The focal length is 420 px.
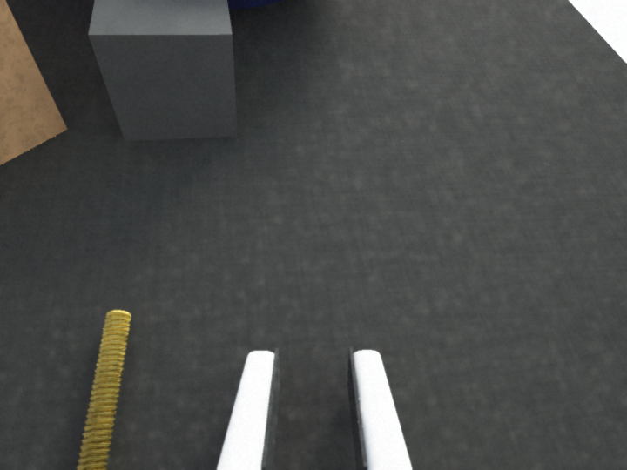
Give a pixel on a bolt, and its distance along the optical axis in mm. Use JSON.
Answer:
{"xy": [104, 392], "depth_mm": 94}

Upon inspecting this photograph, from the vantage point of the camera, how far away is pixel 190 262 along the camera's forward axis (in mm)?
123

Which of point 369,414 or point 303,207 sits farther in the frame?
point 303,207

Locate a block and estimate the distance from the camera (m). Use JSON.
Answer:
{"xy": [167, 66], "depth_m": 0.127}

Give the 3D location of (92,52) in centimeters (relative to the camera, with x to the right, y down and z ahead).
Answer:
(-9.1, -7.5, 17.3)

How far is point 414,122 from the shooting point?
0.170 m

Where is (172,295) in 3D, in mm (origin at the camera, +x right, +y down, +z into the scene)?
(-39, 17, 116)

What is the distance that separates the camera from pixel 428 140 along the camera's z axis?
16.4cm

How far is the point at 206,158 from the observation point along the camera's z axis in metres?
0.146

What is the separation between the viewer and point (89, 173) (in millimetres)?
137

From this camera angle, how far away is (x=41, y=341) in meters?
0.105

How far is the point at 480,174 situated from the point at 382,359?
0.084 m

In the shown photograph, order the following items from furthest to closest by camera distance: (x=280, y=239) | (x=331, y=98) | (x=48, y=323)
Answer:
(x=331, y=98), (x=280, y=239), (x=48, y=323)

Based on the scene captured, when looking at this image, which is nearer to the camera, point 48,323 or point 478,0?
point 48,323

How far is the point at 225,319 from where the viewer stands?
114 mm

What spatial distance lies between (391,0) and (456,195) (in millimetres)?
136

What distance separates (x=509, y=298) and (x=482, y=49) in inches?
5.49

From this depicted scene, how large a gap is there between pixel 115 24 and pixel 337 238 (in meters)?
0.089

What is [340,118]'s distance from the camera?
16.6 centimetres
